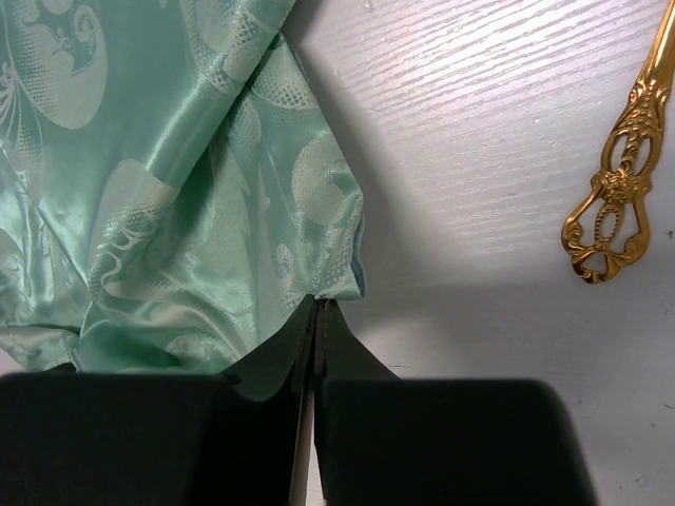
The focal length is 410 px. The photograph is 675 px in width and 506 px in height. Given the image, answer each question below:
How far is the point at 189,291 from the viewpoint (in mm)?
245

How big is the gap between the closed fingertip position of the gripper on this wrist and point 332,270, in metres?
0.02

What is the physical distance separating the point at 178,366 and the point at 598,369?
23.8cm

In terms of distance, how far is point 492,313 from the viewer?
0.17 meters

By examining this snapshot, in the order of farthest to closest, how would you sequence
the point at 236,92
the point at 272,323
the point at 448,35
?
1. the point at 272,323
2. the point at 236,92
3. the point at 448,35

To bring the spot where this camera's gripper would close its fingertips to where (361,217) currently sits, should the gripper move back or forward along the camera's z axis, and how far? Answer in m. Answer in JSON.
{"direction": "forward", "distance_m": 0.023}

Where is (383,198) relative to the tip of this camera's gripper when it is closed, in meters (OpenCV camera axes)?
(0.026, -0.043, 0.028)

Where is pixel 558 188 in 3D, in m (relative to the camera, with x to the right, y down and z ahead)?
(0.077, -0.025, 0.144)

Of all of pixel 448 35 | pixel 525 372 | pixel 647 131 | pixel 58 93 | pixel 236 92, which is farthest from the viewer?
pixel 58 93

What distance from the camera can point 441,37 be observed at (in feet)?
0.49

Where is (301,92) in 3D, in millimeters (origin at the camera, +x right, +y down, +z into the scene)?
(-15, -71, 174)

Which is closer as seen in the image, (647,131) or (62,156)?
(647,131)

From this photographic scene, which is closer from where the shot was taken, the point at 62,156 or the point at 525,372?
the point at 525,372

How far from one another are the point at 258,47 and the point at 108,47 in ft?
0.36

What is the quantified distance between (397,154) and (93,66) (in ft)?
0.63

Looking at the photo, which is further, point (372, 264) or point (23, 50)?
point (23, 50)

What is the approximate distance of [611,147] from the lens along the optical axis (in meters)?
0.13

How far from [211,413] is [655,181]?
152 mm

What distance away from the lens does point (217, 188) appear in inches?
8.69

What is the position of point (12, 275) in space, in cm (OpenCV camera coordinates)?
(-29.1, 1.5, 36.5)

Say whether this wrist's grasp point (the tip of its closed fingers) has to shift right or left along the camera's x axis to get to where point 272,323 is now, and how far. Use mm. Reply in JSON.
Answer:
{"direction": "left", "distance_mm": 27}

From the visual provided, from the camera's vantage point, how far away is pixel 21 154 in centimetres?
29.8

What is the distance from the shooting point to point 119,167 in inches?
9.26

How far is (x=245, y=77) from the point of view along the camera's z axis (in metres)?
0.18

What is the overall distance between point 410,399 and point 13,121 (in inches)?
14.45

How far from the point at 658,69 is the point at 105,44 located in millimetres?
257

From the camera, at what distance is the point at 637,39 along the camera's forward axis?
122 millimetres
